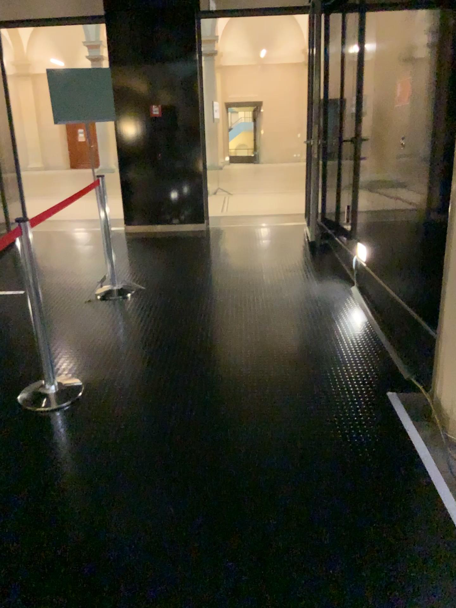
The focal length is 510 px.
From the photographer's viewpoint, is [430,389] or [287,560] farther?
[430,389]

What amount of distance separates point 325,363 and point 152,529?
5.19 ft

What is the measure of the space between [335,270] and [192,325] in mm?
1764

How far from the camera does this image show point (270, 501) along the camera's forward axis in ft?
6.85

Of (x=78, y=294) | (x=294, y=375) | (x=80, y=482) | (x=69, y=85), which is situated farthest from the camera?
(x=78, y=294)

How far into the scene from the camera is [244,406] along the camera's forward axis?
276 cm

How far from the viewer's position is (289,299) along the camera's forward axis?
427 centimetres

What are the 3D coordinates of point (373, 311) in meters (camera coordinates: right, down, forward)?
(1.11, 0.11, 3.89)

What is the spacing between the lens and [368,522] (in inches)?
77.4

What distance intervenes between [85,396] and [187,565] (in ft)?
4.48

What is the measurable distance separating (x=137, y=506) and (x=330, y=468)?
2.78 ft

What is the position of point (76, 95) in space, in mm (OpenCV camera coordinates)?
(-1179, -1580, 3980)

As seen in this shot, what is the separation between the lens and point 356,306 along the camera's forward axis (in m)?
4.05

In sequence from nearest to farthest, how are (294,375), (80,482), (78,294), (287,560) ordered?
(287,560) → (80,482) → (294,375) → (78,294)

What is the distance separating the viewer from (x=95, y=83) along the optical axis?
3998mm

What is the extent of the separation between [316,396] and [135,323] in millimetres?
1671

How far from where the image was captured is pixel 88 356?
3369 mm

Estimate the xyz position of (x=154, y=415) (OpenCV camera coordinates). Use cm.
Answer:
(-38, 63, 270)

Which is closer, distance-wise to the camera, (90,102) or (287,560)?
(287,560)

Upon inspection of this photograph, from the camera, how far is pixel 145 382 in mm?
3029

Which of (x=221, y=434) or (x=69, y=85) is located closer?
(x=221, y=434)

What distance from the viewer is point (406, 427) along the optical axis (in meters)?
2.44

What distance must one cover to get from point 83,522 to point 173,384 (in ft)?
3.52
